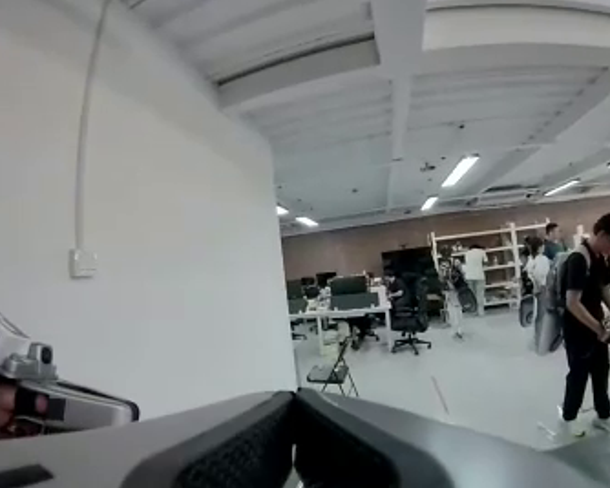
Q1. Which is at less depth: the spot at pixel (x=77, y=86) or the spot at pixel (x=276, y=313)? Reply in plain English.
A1. The spot at pixel (x=77, y=86), by the look of it.

Q2. Need the closer of the spot at pixel (x=183, y=233) and the spot at pixel (x=397, y=214) to the camera. Reply in plain English.
A2. I'd say the spot at pixel (x=183, y=233).

Q3. depth of the spot at pixel (x=263, y=284)
Reply in plain English.
A3. The camera is 224 centimeters from the spot at pixel (x=263, y=284).

Q4. Depth of the spot at pixel (x=347, y=284) from the viewer? Reply in plain English.
A4. 452 centimeters.

Q5. So is the spot at pixel (x=176, y=289) further from the camera than 180 centimeters, would you say?
A5. no

Q6. Determine the distance from the spot at pixel (x=77, y=86) to the spot at pixel (x=263, y=284). Reply in plain English.
A6. It's about 180 centimeters.

